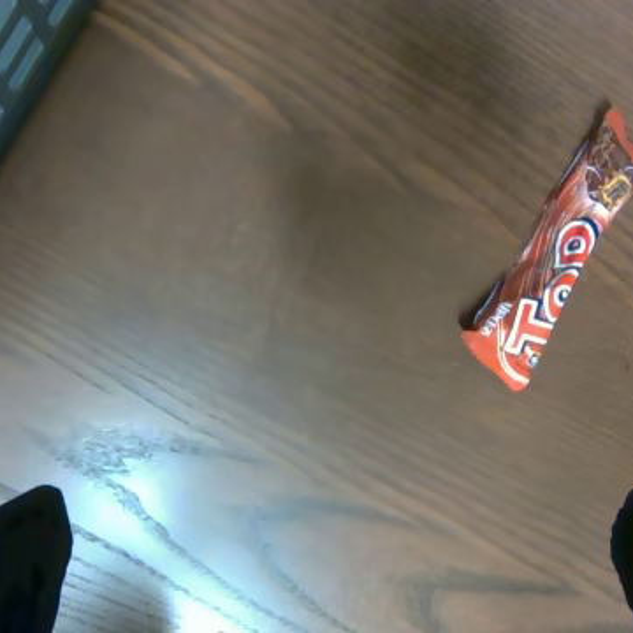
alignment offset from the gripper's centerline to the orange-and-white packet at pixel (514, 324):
right 101 mm and down 76 mm
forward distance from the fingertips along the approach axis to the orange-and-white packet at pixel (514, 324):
224 mm
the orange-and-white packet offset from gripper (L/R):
right 101 mm
